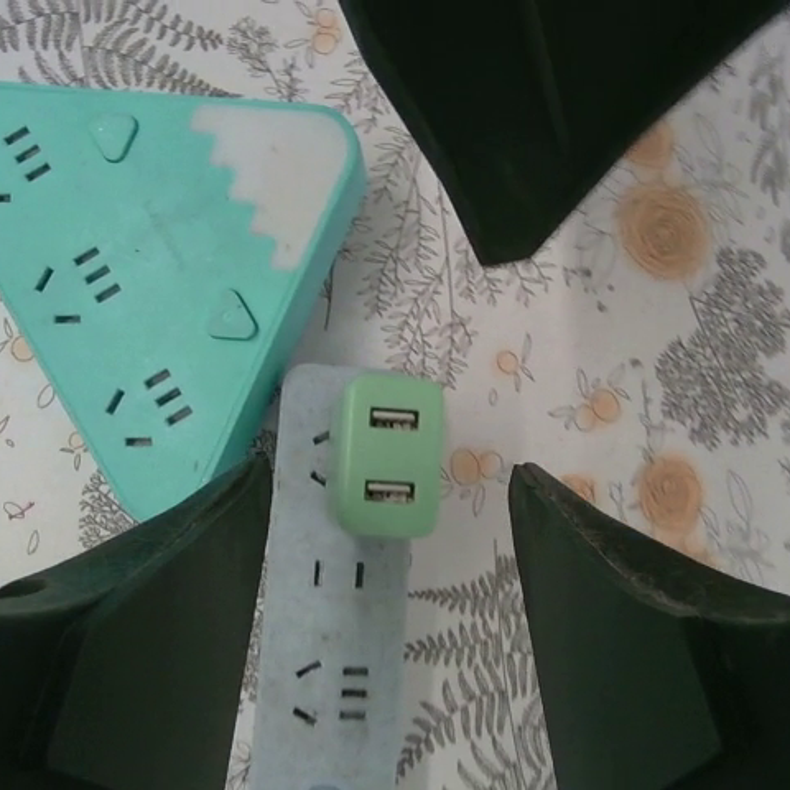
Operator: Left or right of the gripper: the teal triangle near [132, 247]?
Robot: left
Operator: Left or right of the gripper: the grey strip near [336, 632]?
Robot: left
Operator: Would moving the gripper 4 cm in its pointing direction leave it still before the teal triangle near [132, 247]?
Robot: yes
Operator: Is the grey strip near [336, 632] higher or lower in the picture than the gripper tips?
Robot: lower
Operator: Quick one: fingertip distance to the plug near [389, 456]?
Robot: roughly 0.4 in
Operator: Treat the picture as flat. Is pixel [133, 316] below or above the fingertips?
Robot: above
